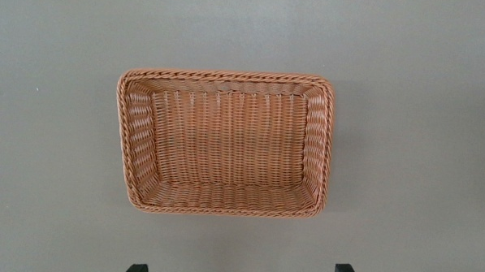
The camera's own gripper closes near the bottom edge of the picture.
**Question:** The brown basket at (217, 142): offset from the fingertips, in the hand frame? Round it.
**Answer:** 3 in left, 2 in up, 16 in forward.

